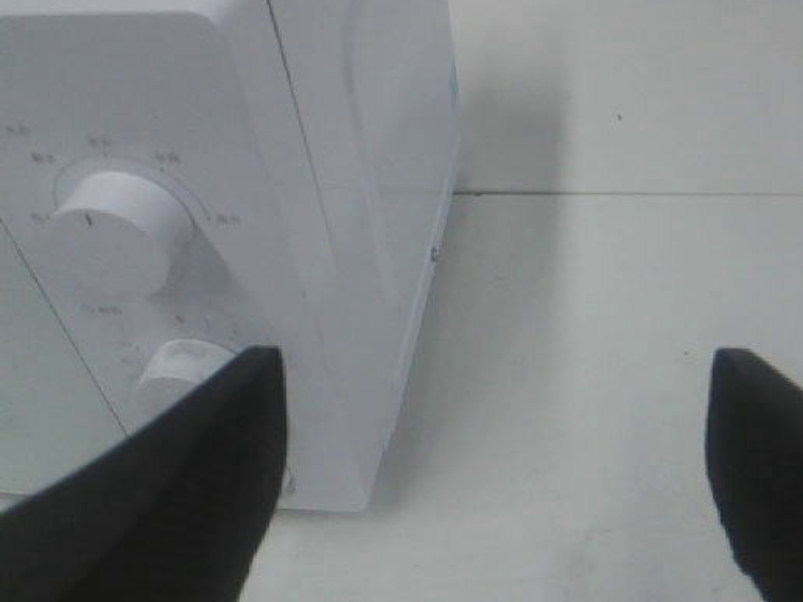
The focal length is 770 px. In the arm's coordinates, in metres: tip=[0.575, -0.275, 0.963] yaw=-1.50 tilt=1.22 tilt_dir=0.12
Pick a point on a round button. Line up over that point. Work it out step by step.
Round button: at (119, 232)
Going straight down, the gripper lands: below the picture
Offset right in the picture ≈ -0.114 m
Offset up in the picture ≈ 0.095 m
Picture right, in the arm's axes = (cos(yaw), sin(yaw)) = (cos(-1.50), sin(-1.50)) = (0.071, -0.997)
Picture up, in the arm's axes = (-sin(yaw), cos(yaw)) = (0.997, 0.071)
Move = offset right × picture right + offset up × picture up = -0.114 × (0.071, -0.997) + 0.095 × (0.997, 0.071) = (0.087, 0.120) m
Target = tip + move = (0.575, -0.275) + (0.087, 0.120) = (0.662, -0.155) m
Length of the move = √(0.087² + 0.120²) = 0.148 m
Lined up before moving (within 0.02 m)? 0.148 ≥ 0.02, so no
